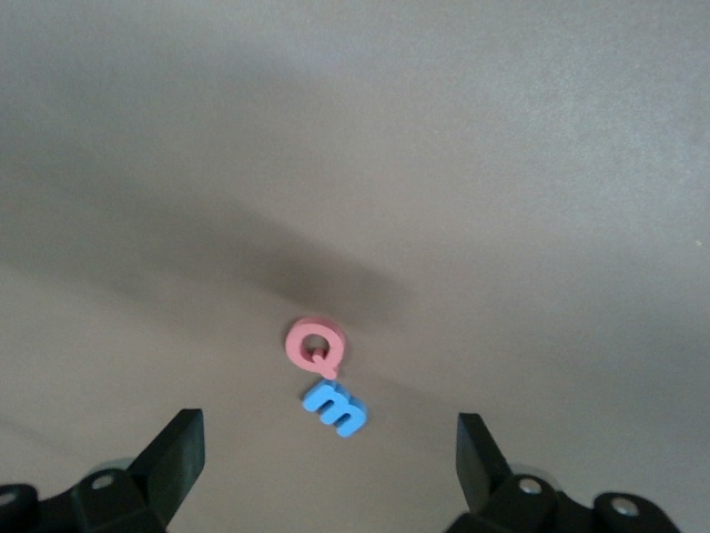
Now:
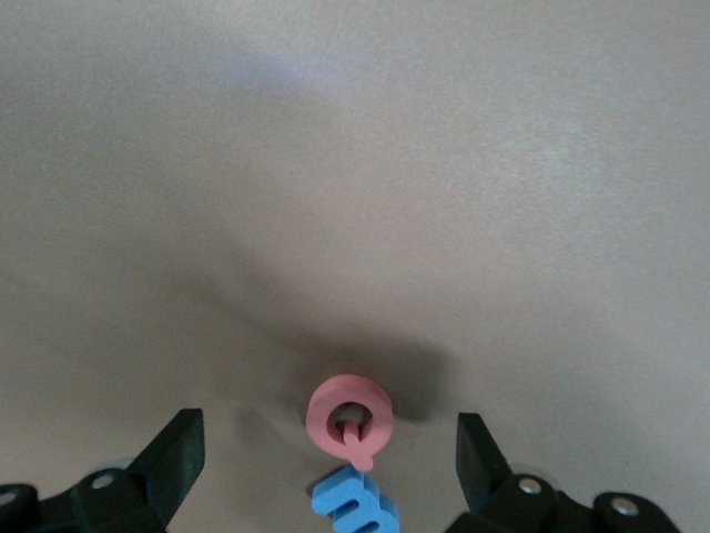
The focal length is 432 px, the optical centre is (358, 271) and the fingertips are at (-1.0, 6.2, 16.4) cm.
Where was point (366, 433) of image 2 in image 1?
[327, 353]
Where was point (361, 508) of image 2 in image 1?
[336, 404]
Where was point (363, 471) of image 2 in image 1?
[331, 379]
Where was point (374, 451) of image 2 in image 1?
[335, 365]
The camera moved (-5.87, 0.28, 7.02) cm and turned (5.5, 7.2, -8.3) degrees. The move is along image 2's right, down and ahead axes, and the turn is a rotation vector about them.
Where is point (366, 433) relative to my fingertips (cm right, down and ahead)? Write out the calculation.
Match in image 1: (327, 353)
Lens distortion: small
With the camera's turn undone = (327, 353) rotated by (-5.5, -7.2, 8.3) degrees = (255, 389)
Parallax in x = 255 − 366 = -111 px
Pixels from centre = 255 − 358 = -103 px
Depth = (focal length × move right − pixels from centre × move ahead) / parallax = (432 × (-5.87) − (-103) × 7.02) / (-111) = (-2535.84 − (-723.06)) / (-111) = -1812.78 / (-111) = 16.3 cm
Right of the camera = (x − centre x) × depth / focal length = (366 − 358) × 16.3 / 432 = 0.3 cm
Down from the camera = (y − centre y) × depth / focal length = (433 − 271) × 16.3 / 432 = 6.1 cm
From the fingertips = (right, down, depth) − fingertips = (0.3, 6.1, 16.3) − (-1.0, 6.2, 16.4) = (1.3, -0.1, -0.1) cm
Would the fingertips close on that exact spot? yes
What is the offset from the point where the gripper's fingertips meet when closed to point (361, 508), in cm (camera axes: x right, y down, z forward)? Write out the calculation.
Match in image 1: (336, 404)
Lens distortion: small
With the camera's turn undone = (336, 404) rotated by (-5.5, -7.2, 8.3) degrees = (256, 445)
Parallax in x = 256 − 361 = -105 px
Pixels from centre = 256 − 358 = -102 px
Depth = (focal length × move right − pixels from centre × move ahead) / parallax = (432 × (-5.87) − (-102) × 7.02) / (-105) = (-2535.84 − (-716.04)) / (-105) = -1819.8 / (-105) = 17.3 cm
Right of the camera = (x − centre x) × depth / focal length = (361 − 358) × 17.3 / 432 = 0.1 cm
Down from the camera = (y − centre y) × depth / focal length = (508 − 271) × 17.3 / 432 = 9.5 cm
From the fingertips = (right, down, depth) − fingertips = (0.1, 9.5, 17.3) − (-1.0, 6.2, 16.4) = (1.1, 3.3, 0.9) cm
Would the fingertips close on that exact spot? no
